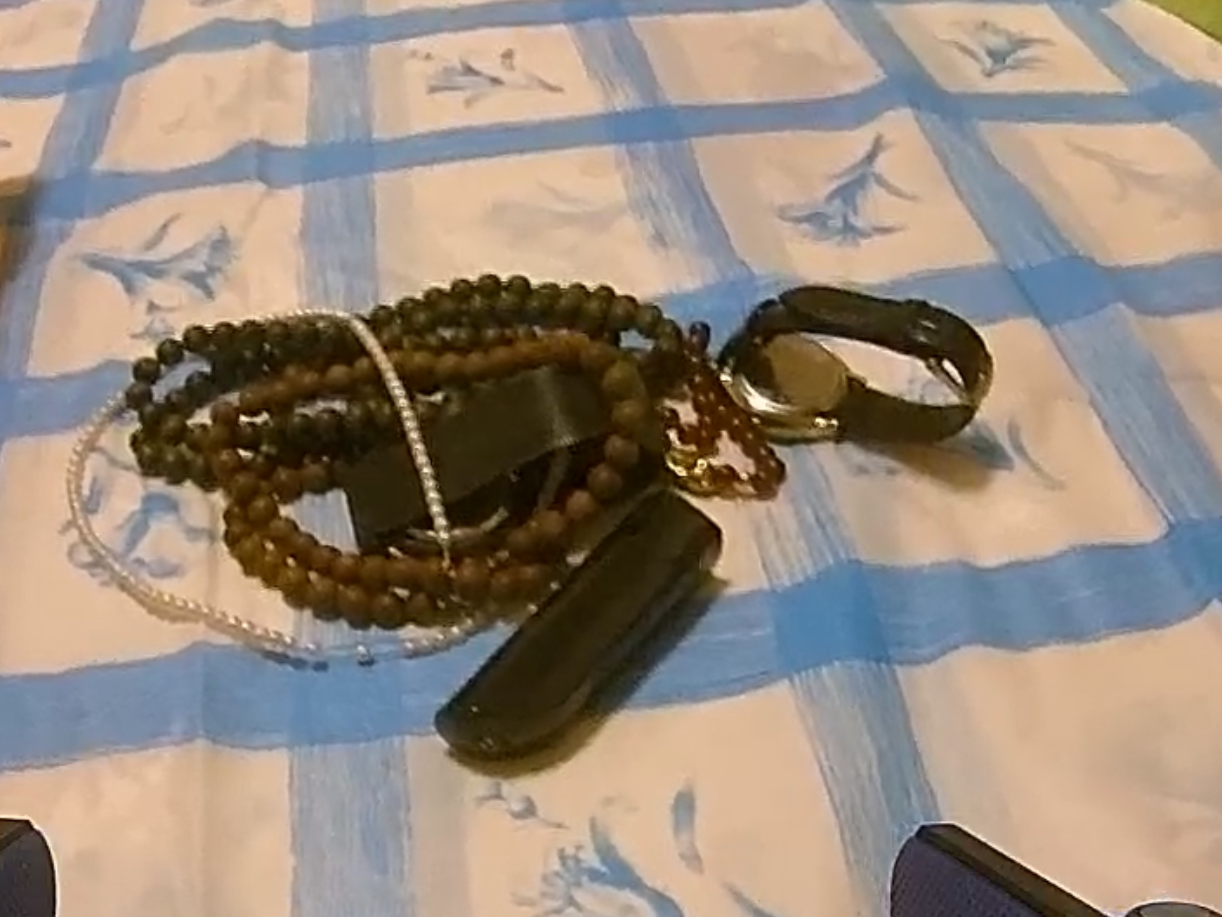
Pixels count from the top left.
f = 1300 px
1. Would a gripper entering from the left border of the photo reach the jewelry sooner than one entering from the right border?
Yes.
2. If the robot turned its wrist camera as little as possible so that the jewelry just slipped out of view, would it turn right or left?
Right.
